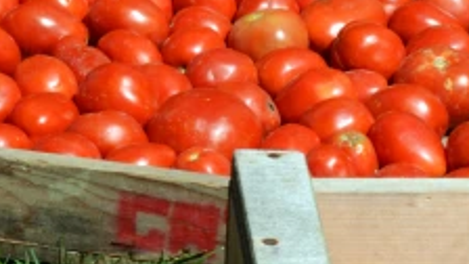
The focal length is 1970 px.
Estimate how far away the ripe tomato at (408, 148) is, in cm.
351.6
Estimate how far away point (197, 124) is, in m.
3.59
